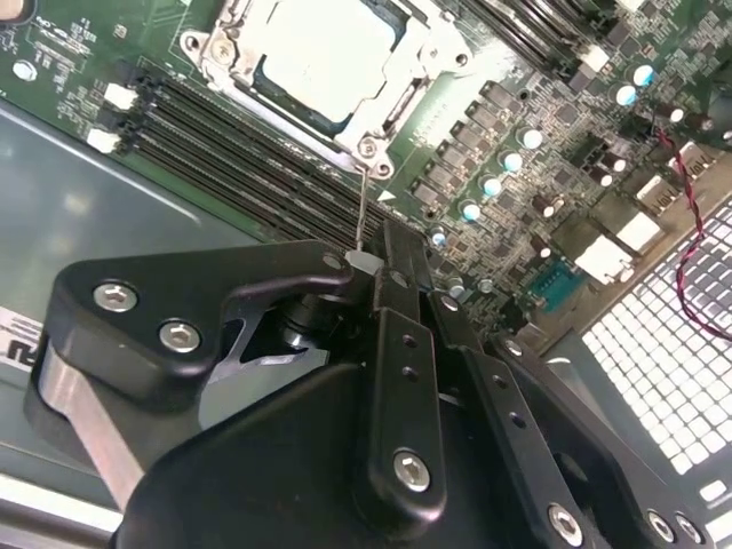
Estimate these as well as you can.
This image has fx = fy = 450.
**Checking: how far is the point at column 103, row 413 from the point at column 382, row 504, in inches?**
Straight line: 1.6 inches.

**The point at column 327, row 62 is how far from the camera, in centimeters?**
Approximately 18.1 centimeters.

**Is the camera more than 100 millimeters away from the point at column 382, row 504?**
No.

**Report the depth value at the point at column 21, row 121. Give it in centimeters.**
I'd say 18.9 centimeters.

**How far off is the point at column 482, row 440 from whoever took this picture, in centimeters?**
I'd say 8.0 centimeters.

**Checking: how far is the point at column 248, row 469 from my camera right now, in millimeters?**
Depth: 60 millimeters.

